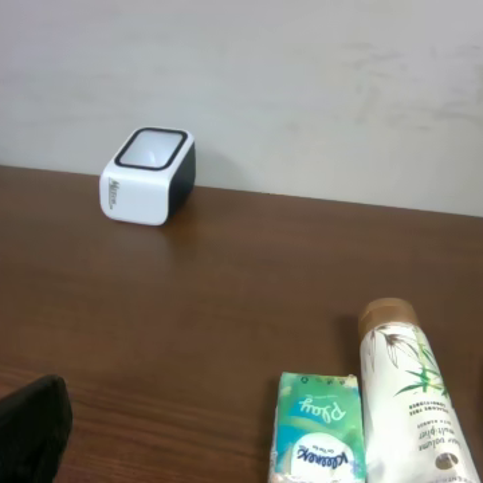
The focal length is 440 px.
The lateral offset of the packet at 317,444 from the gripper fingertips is 0.021 m to the right.
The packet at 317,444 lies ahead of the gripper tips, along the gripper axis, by 0.100 m.
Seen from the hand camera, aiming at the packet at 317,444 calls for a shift down.
